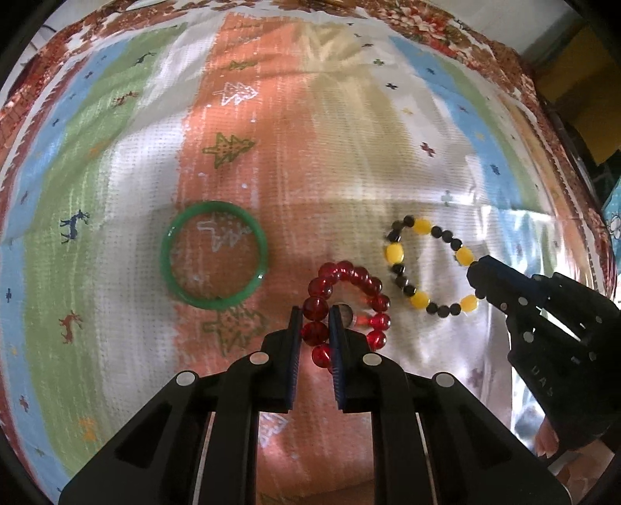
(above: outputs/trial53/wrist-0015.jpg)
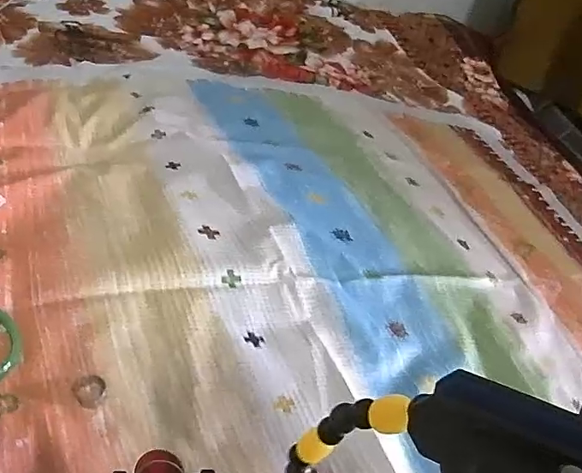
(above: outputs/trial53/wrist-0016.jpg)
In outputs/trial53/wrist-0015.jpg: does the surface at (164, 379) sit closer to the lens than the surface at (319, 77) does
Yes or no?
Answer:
yes
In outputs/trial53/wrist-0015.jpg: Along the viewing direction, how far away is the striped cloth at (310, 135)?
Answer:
185 mm
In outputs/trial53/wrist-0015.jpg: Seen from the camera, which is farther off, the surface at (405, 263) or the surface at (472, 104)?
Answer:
the surface at (472, 104)
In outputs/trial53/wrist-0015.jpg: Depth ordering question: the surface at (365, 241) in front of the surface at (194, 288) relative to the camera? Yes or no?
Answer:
no
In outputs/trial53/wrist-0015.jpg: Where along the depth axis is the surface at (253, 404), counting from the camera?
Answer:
60 mm
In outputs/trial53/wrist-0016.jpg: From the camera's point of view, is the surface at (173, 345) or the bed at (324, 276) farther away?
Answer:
the bed at (324, 276)
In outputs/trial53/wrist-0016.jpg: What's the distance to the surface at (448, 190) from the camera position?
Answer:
722 mm
